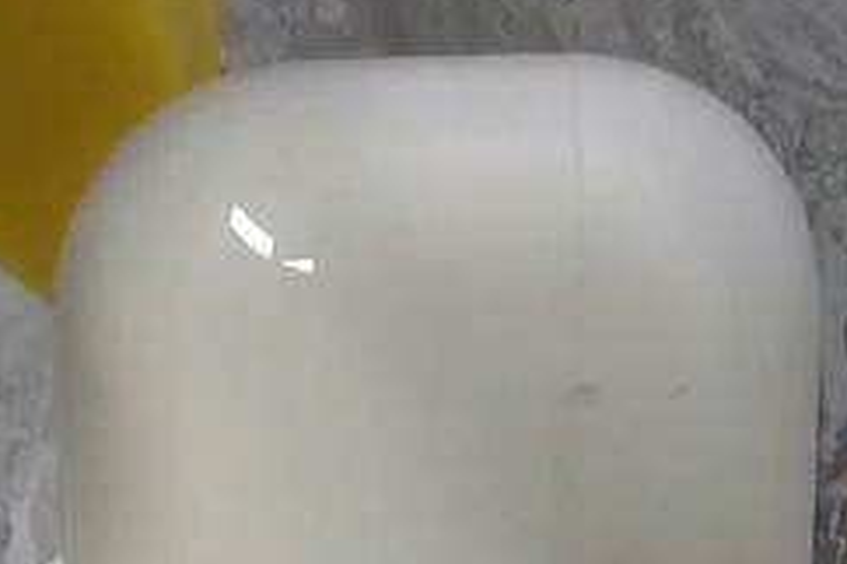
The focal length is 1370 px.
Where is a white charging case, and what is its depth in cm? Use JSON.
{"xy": [435, 345], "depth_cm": 7.0}
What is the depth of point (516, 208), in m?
0.071
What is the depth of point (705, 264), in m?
0.072
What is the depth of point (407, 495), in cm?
7.1
